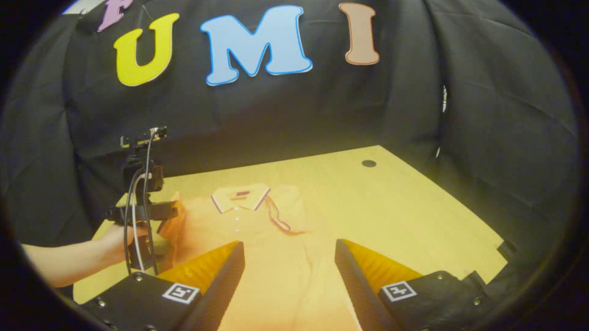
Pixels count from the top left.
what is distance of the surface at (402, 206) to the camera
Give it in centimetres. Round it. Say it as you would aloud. forty-five centimetres
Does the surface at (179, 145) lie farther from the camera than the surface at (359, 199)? yes
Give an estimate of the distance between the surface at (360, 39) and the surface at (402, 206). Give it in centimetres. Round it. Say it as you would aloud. sixty-three centimetres
